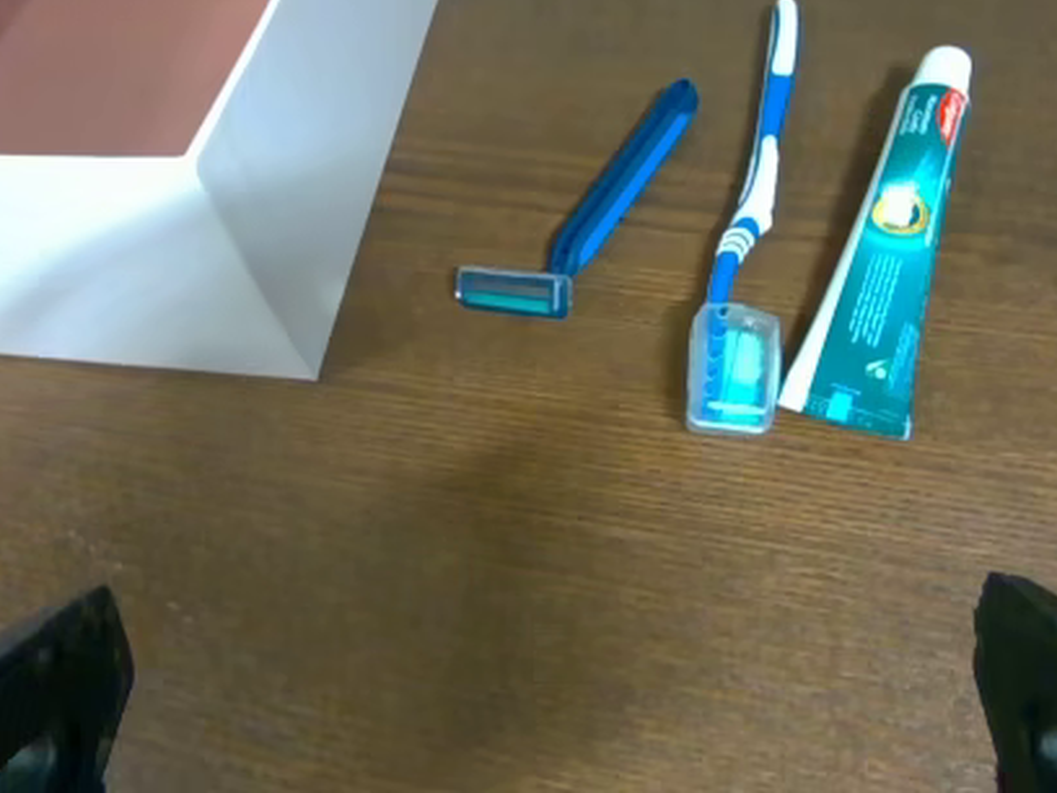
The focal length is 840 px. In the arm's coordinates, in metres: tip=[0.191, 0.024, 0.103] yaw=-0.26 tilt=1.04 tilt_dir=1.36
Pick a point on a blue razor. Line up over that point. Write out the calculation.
Blue razor: pixel (493, 288)
Going straight down, the gripper lands at: (565, 769)
Error right in the image ≈ -0.020 m
Error up in the image ≈ 0.133 m
Image right, in the arm's axes = (cos(yaw), sin(yaw)) = (cos(-0.26), sin(-0.26)) = (0.966, -0.257)
Image up, in the arm's axes = (-sin(yaw), cos(yaw)) = (0.257, 0.966)
Move = error right * image right + error up * image up = -0.020 * (0.966, -0.257) + 0.133 * (0.257, 0.966) = (0.015, 0.134) m
Target = tip + move = (0.191, 0.024) + (0.015, 0.134) = (0.206, 0.158) m
Length of the move = sqrt(0.015^2 + 0.134^2) = 0.135 m
Already lined up (within 0.02 m)? 0.135 >= 0.02, so no
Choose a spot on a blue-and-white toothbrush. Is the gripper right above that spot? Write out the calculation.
Blue-and-white toothbrush: pixel (729, 374)
Going straight down, the gripper lands at: (565, 769)
Error right in the image ≈ 0.047 m
Error up in the image ≈ 0.095 m
Image right, in the arm's axes = (cos(yaw), sin(yaw)) = (cos(-0.26), sin(-0.26)) = (0.966, -0.257)
Image up, in the arm's axes = (-sin(yaw), cos(yaw)) = (0.257, 0.966)
Move = error right * image right + error up * image up = 0.047 * (0.966, -0.257) + 0.095 * (0.257, 0.966) = (0.070, 0.080) m
Target = tip + move = (0.191, 0.024) + (0.070, 0.080) = (0.261, 0.104) m
Length of the move = sqrt(0.070^2 + 0.080^2) = 0.106 m
Lined up (within 0.02 m)? 0.106 >= 0.02, so no
